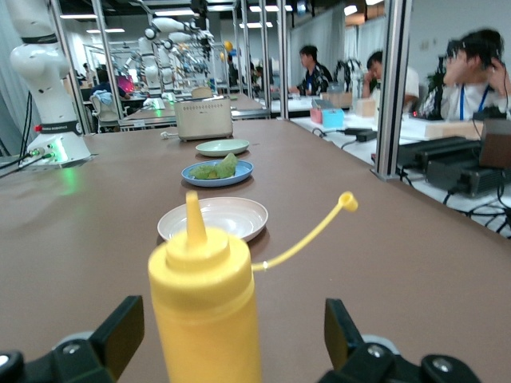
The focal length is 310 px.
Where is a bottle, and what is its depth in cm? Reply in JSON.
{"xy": [201, 275], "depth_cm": 15.6}
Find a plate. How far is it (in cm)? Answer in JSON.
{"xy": [242, 217], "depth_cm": 59.7}
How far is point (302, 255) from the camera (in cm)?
47.2
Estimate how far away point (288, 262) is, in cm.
45.8
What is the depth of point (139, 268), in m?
0.463
